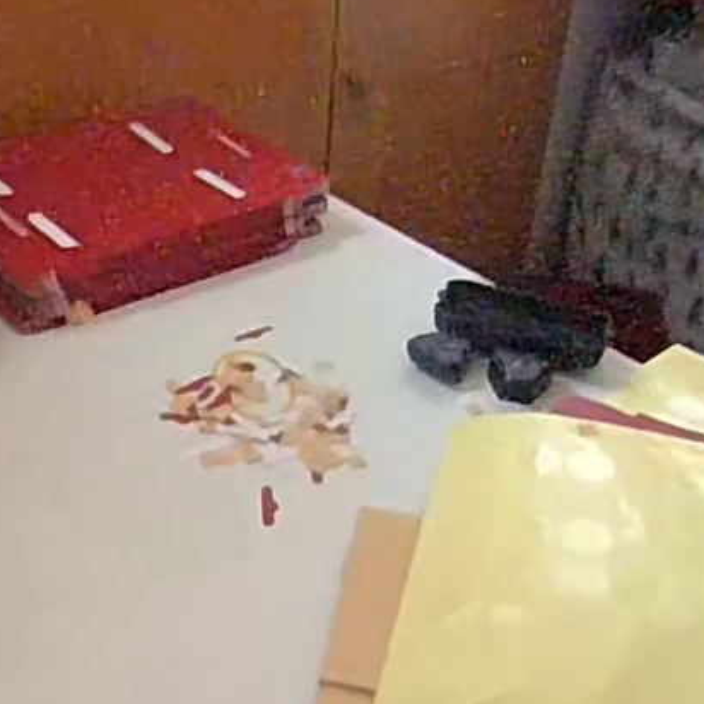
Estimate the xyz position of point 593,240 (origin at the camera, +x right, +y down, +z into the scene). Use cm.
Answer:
(36.5, -16.9, 151.6)

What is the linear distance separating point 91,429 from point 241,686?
0.19 m

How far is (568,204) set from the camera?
4.984ft

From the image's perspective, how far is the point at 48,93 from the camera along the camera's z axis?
0.80 meters

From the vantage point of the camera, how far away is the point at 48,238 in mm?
666

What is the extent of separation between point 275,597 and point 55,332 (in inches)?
10.20

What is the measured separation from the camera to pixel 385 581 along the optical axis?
1.566 feet

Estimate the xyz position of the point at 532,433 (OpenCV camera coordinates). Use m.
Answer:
(0.102, 0.046, 0.567)

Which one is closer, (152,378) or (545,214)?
(152,378)

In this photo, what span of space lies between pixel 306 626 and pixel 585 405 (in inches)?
9.60

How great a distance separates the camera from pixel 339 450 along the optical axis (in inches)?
22.24

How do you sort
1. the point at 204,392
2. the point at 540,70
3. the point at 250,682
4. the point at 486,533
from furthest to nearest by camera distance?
the point at 540,70
the point at 204,392
the point at 486,533
the point at 250,682

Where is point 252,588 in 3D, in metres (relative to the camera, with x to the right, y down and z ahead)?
(-0.048, 0.113, 0.473)

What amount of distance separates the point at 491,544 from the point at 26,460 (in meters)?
0.25

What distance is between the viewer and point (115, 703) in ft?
1.35

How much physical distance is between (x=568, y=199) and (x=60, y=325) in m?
1.04

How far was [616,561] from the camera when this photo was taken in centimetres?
49.7

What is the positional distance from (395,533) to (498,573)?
0.178 feet

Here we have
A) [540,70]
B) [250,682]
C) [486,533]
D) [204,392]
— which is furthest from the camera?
[540,70]

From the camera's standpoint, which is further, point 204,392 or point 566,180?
point 566,180

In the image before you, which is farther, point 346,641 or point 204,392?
point 204,392

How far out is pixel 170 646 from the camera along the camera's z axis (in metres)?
0.44

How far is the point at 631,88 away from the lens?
138.5 centimetres
